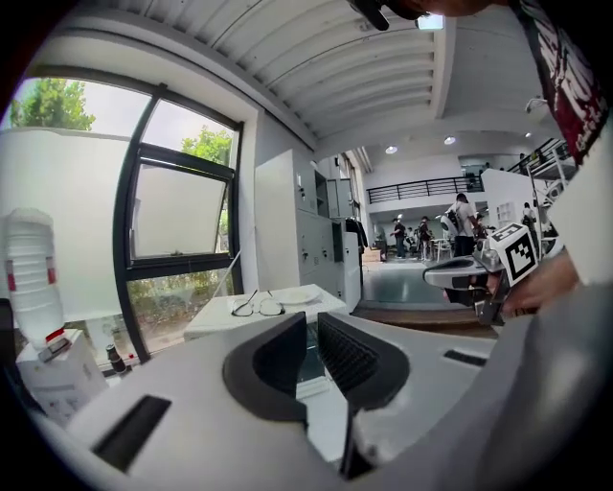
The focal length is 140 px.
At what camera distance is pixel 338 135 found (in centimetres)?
193.9

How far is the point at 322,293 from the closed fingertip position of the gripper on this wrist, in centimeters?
37.6

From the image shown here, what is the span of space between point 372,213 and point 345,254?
4851mm

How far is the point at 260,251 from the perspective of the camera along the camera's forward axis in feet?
3.62

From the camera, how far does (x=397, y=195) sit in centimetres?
491.0

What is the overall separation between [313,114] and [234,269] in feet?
7.07

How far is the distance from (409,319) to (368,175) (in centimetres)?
566.2

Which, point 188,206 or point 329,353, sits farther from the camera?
point 188,206

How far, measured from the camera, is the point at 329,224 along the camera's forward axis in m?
1.38

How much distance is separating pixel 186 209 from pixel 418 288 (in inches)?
130.01

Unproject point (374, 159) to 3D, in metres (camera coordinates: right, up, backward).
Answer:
(2.758, 3.458, -5.254)

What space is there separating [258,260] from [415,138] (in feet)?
22.60

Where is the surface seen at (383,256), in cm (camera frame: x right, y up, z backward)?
(278.9, -53.0, -503.6)

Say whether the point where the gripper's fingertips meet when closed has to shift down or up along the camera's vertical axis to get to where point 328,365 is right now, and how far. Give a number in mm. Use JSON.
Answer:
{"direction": "down", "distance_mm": 33}

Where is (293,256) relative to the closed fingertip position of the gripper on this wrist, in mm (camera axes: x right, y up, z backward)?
(-107, -38, -818)

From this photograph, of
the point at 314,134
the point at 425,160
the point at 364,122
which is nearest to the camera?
the point at 364,122

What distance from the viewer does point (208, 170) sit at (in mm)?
1038

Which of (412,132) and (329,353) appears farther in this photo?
(412,132)

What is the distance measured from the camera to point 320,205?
1450 mm

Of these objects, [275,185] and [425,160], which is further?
[425,160]

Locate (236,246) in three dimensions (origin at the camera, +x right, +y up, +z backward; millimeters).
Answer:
(-665, -42, -1239)

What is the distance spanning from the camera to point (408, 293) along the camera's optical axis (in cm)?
195.6

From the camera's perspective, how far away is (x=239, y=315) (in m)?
0.33

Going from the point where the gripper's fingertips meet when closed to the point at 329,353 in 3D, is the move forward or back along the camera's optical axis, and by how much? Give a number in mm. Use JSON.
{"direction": "back", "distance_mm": 27}

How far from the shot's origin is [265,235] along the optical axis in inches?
41.82

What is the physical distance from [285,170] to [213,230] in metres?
0.96

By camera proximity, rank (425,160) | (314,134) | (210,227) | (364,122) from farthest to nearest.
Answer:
(425,160) → (314,134) → (364,122) → (210,227)
